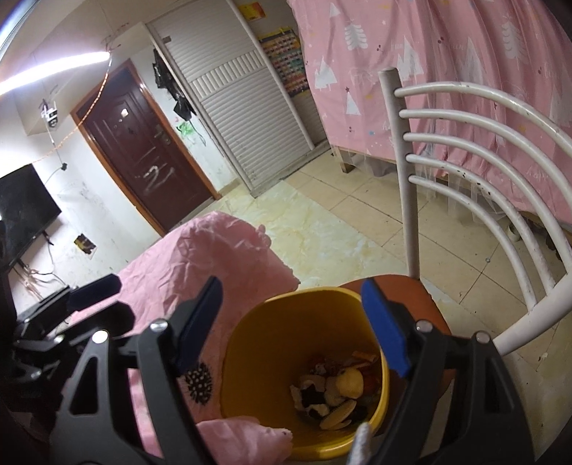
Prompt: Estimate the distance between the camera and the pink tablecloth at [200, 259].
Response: The z-distance from the camera to the pink tablecloth at [200, 259] is 30.8 centimetres.

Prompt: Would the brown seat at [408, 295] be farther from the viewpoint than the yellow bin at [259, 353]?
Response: Yes.

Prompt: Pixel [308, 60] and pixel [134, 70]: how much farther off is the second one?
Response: Relative to pixel [308, 60], pixel [134, 70] is further back by 29.4 centimetres.

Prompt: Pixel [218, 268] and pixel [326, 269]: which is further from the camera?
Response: Between pixel [218, 268] and pixel [326, 269], the greater distance from the camera belongs to pixel [326, 269].

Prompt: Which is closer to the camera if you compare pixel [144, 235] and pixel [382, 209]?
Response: Of pixel [144, 235] and pixel [382, 209], nearest the camera position is pixel [382, 209].

